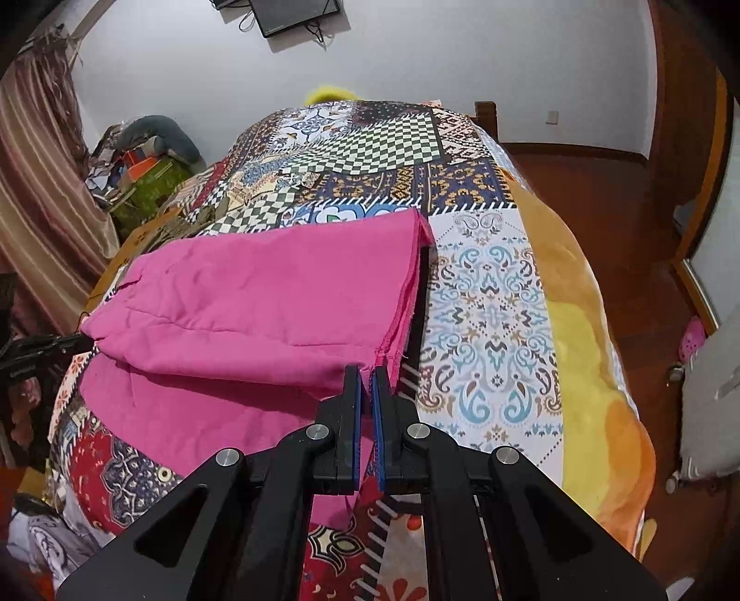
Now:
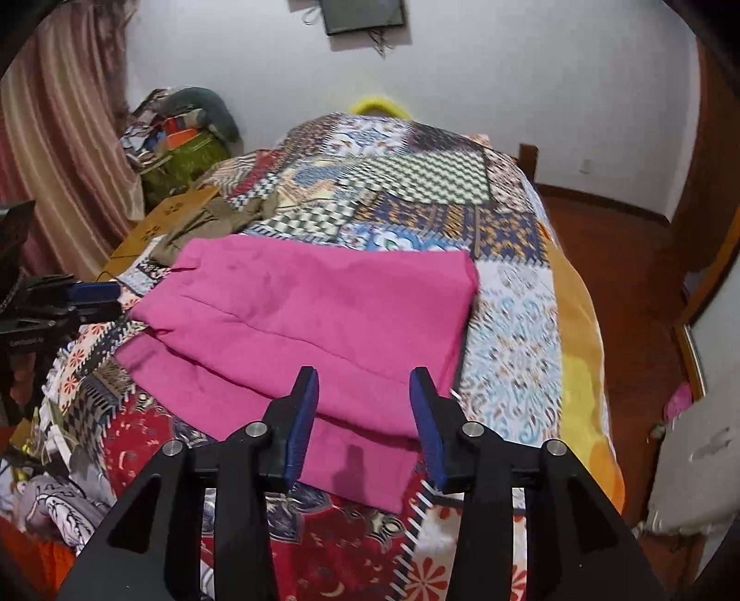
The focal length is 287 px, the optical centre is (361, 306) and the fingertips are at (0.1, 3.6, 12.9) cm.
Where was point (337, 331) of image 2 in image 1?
[271, 312]
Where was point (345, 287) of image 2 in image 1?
[279, 266]
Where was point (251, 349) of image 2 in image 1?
[179, 349]
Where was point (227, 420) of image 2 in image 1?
[153, 428]
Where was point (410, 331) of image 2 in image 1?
[352, 303]
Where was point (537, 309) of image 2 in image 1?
[507, 254]
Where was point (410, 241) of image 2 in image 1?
[354, 211]
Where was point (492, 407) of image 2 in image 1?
[463, 379]
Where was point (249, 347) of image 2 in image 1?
[178, 347]
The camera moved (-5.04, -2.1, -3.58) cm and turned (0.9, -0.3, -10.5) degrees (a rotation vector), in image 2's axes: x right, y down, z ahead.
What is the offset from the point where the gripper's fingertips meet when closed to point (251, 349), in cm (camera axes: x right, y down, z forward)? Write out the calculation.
Same point in image 1: (179, 349)
Lens distortion: too large to triangulate
Depth by eye: about 21.4 cm
Right of the camera: about -8.8 cm
Down from the camera: about 3.4 cm
From the fingertips = (right, down, depth) - fingertips = (-8.8, 3.4, 21.4) - (0.1, 3.6, 12.9) = (-8.9, -0.2, 8.5) cm
Is that point where the fingertips would close? no
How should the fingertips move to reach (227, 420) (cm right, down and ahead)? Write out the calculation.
Same point in image 1: (153, 428)
Lens distortion: too large to triangulate
Depth by eye: about 16.3 cm
Right of the camera: about -8.8 cm
Down from the camera: about 7.5 cm
From the fingertips = (right, down, depth) - fingertips = (-8.8, 7.5, 16.3) - (0.1, 3.6, 12.9) = (-8.9, 3.9, 3.4) cm
Is that point where the fingertips would close? no
